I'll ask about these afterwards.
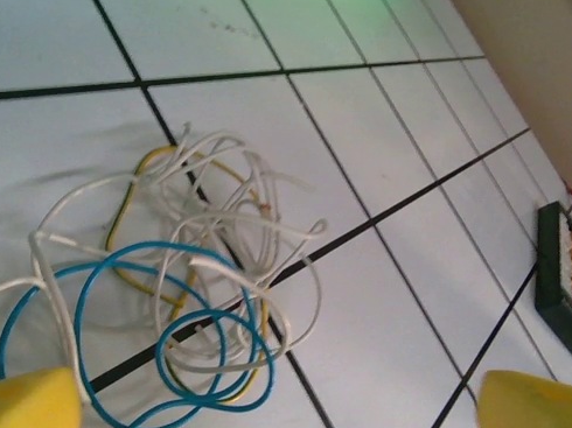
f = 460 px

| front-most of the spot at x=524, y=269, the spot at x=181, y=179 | The spot at x=181, y=179 |
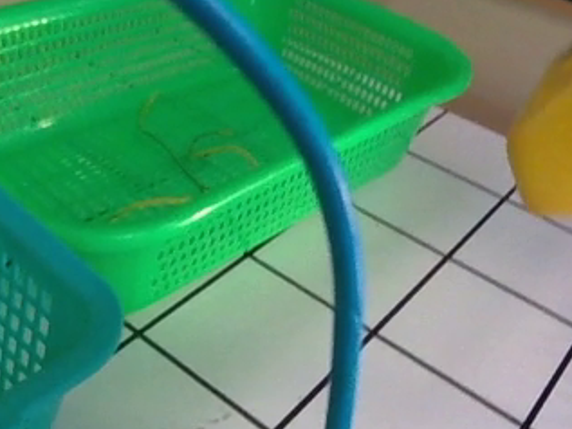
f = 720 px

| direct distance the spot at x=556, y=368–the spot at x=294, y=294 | 165 millimetres |
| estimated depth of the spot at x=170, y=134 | 573 millimetres |
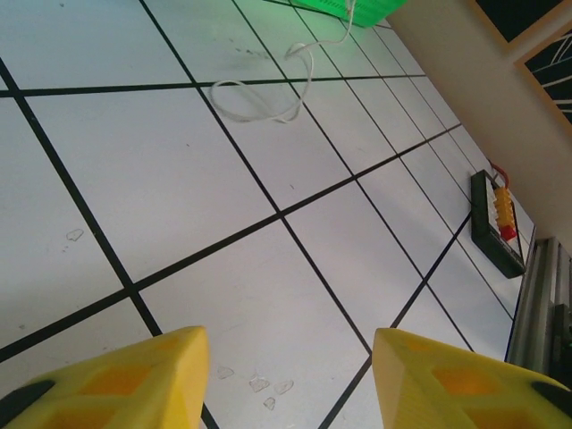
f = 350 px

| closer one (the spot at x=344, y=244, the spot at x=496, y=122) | The spot at x=344, y=244 |
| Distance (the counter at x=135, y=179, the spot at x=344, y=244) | 138 millimetres |
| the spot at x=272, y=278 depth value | 189 millimetres |
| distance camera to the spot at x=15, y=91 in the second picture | 520 millimetres |
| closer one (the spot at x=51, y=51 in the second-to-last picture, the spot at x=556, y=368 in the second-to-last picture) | The spot at x=556, y=368 in the second-to-last picture |
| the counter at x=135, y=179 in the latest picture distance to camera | 168 millimetres |
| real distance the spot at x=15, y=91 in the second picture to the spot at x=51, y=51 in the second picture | 41 millimetres |
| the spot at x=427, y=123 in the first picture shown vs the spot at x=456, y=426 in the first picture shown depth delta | 137 millimetres |
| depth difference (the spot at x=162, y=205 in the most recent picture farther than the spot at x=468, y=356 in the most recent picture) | 97 millimetres |
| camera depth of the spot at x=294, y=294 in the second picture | 454 millimetres |
